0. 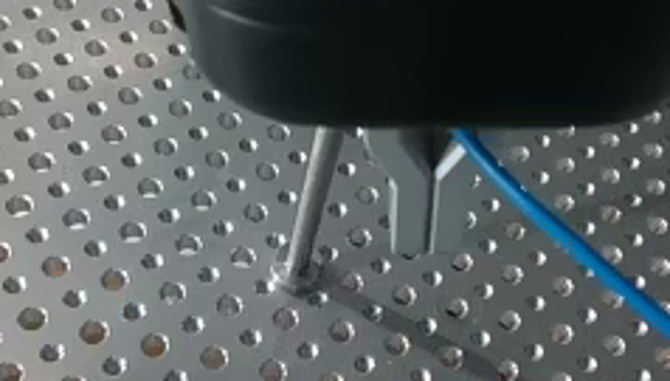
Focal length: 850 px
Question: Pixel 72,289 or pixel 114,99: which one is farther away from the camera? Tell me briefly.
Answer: Pixel 114,99, by depth.

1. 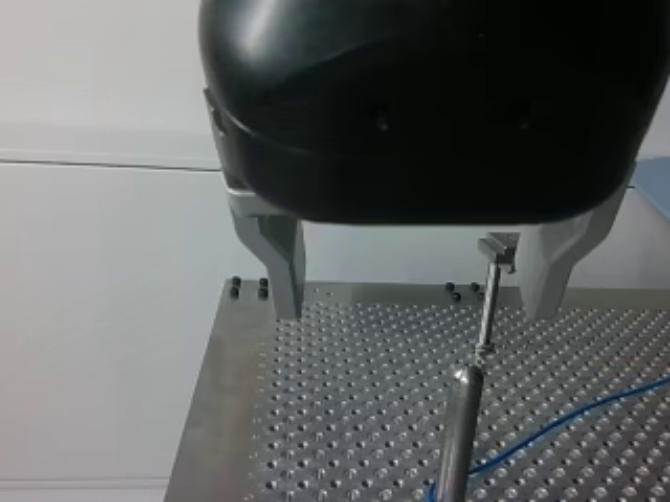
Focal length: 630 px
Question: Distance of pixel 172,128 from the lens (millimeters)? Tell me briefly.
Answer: About 1100 mm.

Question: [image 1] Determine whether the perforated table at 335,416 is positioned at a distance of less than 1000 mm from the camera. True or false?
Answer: true

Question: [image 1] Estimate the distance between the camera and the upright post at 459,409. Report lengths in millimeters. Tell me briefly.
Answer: 223 mm, roughly.

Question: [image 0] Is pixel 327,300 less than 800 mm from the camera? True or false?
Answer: true

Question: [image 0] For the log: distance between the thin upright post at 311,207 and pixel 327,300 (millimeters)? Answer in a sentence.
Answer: I'd say 49 mm.

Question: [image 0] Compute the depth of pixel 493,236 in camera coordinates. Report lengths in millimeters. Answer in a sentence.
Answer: It's about 332 mm away.

